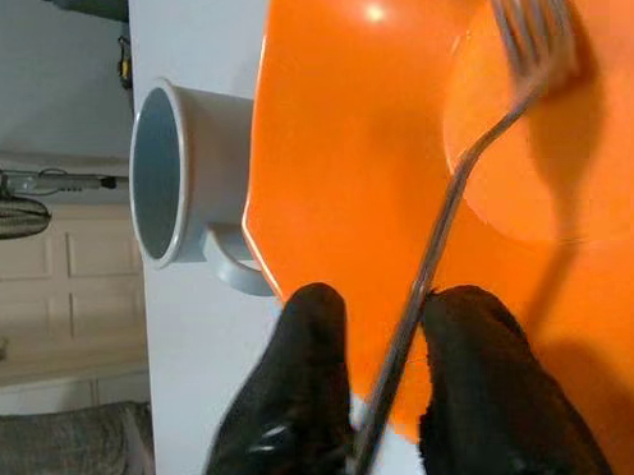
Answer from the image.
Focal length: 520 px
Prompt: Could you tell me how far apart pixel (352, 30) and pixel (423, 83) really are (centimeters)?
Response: 3 centimeters

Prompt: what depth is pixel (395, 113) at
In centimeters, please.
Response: 20 centimeters

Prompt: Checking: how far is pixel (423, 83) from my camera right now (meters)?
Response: 0.19 meters

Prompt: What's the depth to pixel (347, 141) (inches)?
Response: 8 inches

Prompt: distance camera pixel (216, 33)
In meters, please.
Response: 0.37 meters

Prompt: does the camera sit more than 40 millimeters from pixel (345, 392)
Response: yes

